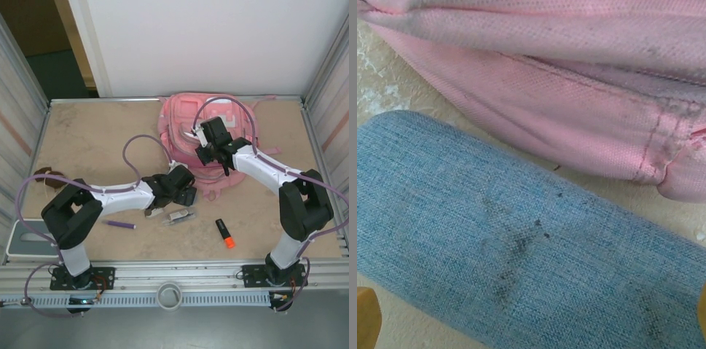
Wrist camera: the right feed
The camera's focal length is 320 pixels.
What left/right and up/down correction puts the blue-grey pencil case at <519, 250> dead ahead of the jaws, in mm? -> Left: 7 mm, then up: 8 mm.
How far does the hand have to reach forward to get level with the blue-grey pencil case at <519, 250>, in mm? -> 14 mm.
